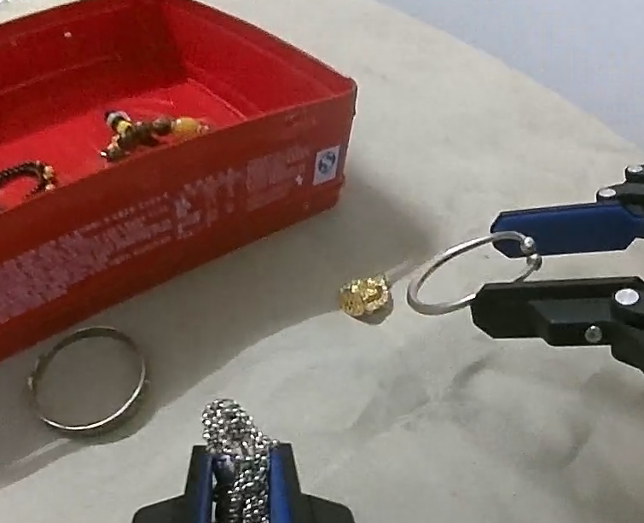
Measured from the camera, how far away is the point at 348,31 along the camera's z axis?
1.664 feet

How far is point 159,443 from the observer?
17.0 centimetres

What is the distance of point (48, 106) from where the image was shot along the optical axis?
0.327m

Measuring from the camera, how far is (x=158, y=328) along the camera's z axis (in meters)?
0.206

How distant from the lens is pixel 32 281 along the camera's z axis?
173mm

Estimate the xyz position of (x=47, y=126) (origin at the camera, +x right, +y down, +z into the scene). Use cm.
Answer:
(-18.2, -9.7, 31.2)

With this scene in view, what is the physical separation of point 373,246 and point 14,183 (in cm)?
20.7

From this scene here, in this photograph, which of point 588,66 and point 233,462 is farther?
point 588,66

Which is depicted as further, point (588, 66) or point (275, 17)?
point (588, 66)

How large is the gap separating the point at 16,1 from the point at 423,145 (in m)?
0.566

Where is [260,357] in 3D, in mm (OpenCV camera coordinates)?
(-24, 38, 203)

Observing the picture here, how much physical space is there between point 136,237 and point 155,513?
0.132 metres

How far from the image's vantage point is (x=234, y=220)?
0.235 m

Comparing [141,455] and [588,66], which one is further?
[588,66]

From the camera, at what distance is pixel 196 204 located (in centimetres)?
21.2

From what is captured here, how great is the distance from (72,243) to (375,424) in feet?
0.435

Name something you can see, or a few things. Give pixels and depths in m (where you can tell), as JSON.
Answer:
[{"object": "silver open bangle", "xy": [461, 278]}, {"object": "red tin box", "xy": [103, 264], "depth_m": 0.195}, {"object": "silver ball chain", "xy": [244, 495]}, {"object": "gold charm", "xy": [367, 296], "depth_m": 0.228}, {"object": "metal bangle", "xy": [87, 379]}]

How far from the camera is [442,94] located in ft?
1.371
